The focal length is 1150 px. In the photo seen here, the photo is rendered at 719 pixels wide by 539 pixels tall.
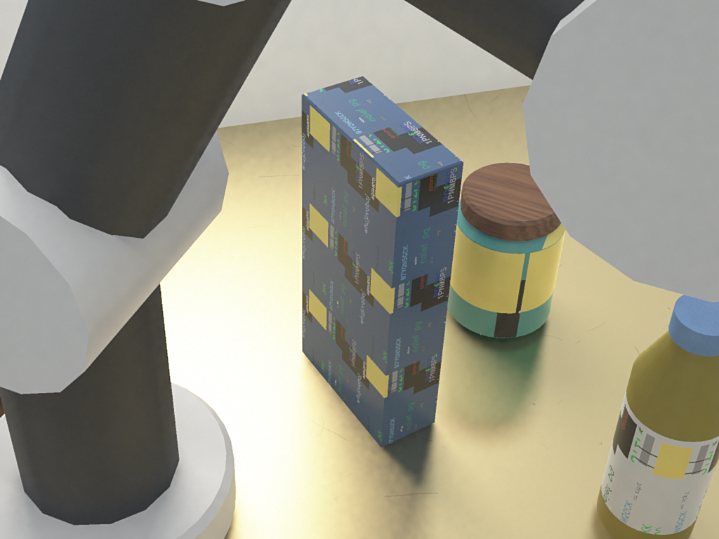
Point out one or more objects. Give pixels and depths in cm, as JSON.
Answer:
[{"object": "box", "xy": [376, 254], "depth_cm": 57.7}]

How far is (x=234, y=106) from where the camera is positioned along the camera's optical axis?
2.908 feet

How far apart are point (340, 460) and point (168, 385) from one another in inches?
5.23

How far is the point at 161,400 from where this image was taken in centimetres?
54.5

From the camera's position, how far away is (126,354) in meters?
0.504

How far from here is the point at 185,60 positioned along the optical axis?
1.215 ft

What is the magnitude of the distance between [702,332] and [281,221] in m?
0.362

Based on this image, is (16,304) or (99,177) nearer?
(99,177)

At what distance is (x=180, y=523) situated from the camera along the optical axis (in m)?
0.567

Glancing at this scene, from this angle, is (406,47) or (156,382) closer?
(156,382)

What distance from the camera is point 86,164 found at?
0.407 m

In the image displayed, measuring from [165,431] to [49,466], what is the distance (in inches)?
2.23

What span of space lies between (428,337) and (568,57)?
322mm

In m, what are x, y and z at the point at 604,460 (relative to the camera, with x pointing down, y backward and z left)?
(0.109, -0.652, -0.139)

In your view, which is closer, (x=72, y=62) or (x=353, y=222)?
(x=72, y=62)

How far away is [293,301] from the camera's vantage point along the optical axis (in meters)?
0.745

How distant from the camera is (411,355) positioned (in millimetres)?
617

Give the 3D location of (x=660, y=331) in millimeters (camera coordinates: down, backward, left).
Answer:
(40, -735, -192)
